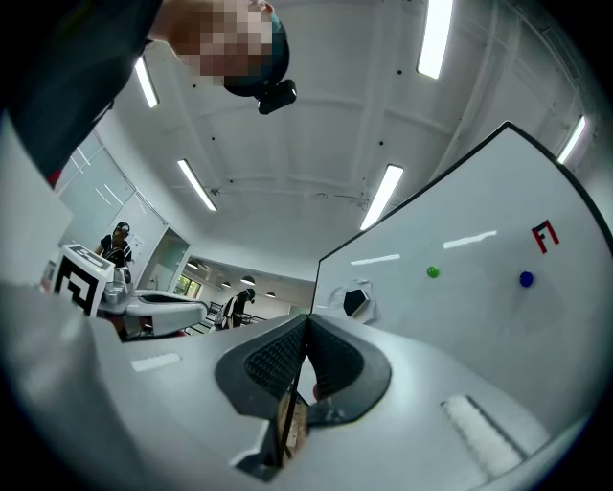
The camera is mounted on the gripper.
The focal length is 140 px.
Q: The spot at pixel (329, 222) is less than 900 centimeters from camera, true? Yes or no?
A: Yes.
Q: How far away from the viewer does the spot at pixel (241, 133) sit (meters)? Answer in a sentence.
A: Measured from the camera, the spot at pixel (241, 133) is 2.113 meters away.
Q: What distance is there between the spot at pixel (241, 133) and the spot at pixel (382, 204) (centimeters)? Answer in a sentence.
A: Going straight from the spot at pixel (241, 133) to the spot at pixel (382, 204) covers 267.0 centimeters.
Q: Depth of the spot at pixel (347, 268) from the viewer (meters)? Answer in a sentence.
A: The spot at pixel (347, 268) sits 0.717 meters from the camera.
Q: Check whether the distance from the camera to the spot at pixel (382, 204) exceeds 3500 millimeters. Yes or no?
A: No.
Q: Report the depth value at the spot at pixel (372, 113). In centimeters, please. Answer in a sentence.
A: From the viewpoint of this photo, the spot at pixel (372, 113) is 152.4 centimeters away.
